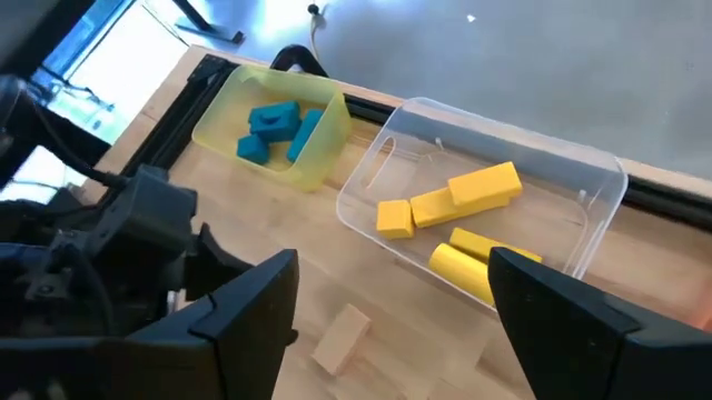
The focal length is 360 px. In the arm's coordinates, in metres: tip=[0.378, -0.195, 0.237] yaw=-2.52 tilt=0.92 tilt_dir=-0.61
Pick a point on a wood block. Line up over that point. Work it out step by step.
Wood block: pixel (337, 345)
Spot straight below the gripper: (489, 347)
Gap right in the picture ≈ -0.136 m
Gap up in the picture ≈ 0.005 m
Picture right, in the arm's axes = (cos(yaw), sin(yaw)) = (cos(-2.52), sin(-2.52)) = (-0.813, -0.582)
Picture up, in the arm's axes = (-sin(yaw), cos(yaw)) = (0.582, -0.813)
Move = gap right × picture right + gap up × picture up = -0.136 × (-0.813, -0.582) + 0.005 × (0.582, -0.813) = (0.113, 0.075) m
Goal = tip + move = (0.378, -0.195) + (0.113, 0.075) = (0.491, -0.120) m
Distance to move = √(0.113² + 0.075²) = 0.136 m
Lined up before moving (within 0.02 m)? 0.136 ≥ 0.02, so no
